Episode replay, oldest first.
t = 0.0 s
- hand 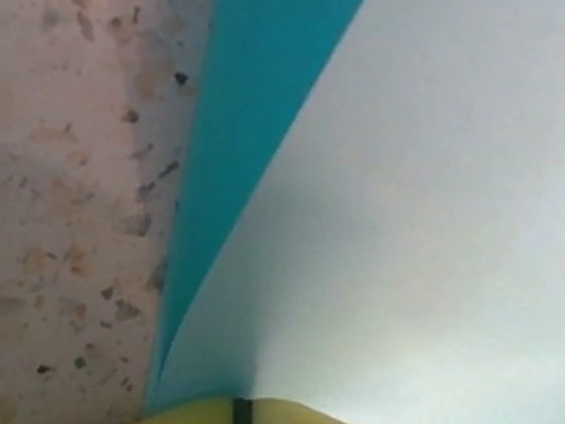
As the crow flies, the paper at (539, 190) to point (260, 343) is 46 mm.
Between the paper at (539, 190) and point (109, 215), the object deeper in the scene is the paper at (539, 190).
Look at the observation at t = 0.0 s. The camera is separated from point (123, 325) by 82 mm.
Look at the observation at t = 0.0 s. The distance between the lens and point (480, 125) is 100 mm.
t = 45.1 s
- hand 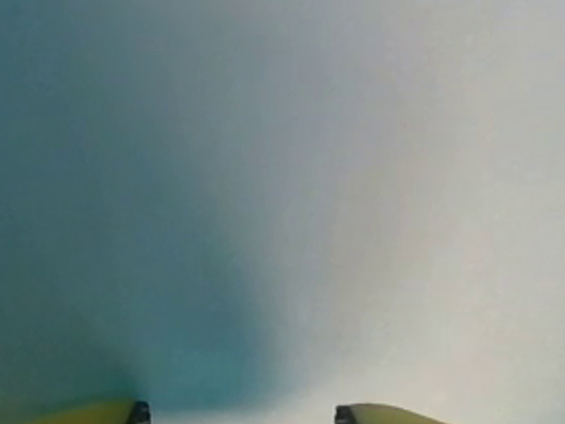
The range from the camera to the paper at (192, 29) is 98 mm.
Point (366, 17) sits 121 mm from the camera.
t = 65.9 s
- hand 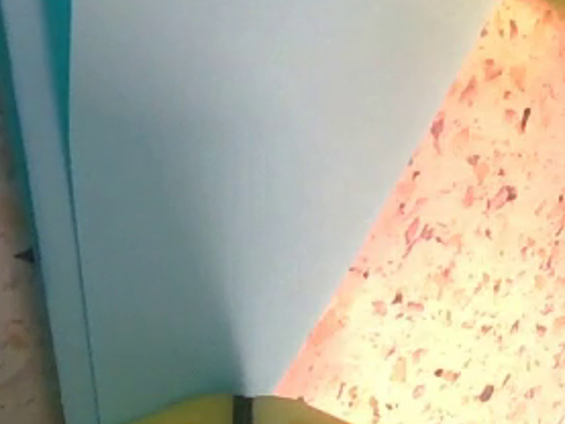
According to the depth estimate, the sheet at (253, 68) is 81 mm from the camera.
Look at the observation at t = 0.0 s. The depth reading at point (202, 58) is 77 mm.
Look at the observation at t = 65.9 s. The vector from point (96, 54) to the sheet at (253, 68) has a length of 18 mm.
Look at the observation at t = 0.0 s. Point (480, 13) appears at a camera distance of 94 mm.
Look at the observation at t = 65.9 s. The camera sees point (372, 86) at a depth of 94 mm.
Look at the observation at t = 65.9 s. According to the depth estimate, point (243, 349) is 94 mm from the camera.
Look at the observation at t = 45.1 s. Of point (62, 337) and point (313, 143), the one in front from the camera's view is point (62, 337).
